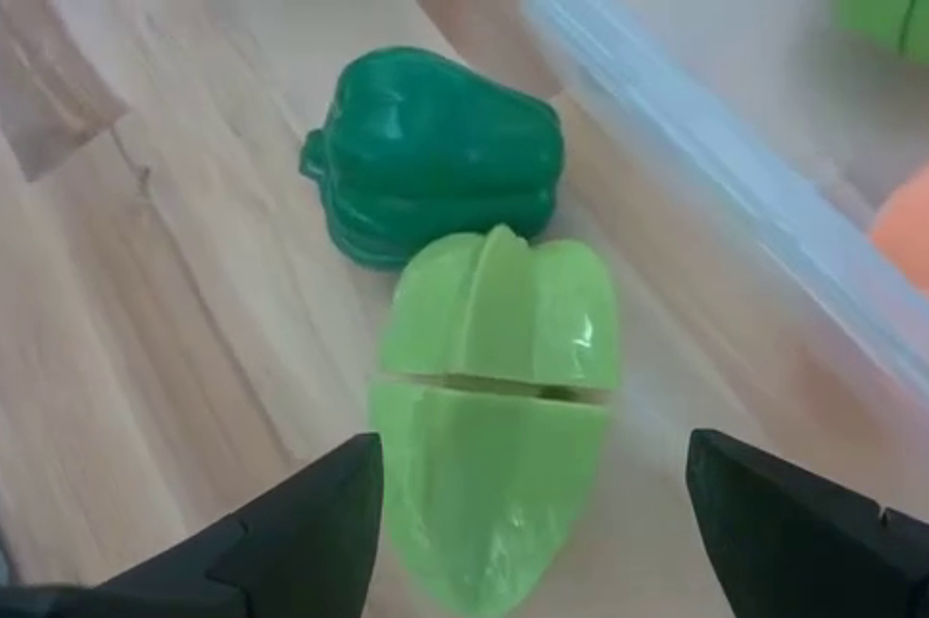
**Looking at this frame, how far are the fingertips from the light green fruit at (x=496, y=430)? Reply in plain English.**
The light green fruit at (x=496, y=430) sits 0.9 cm from the gripper's fingertips.

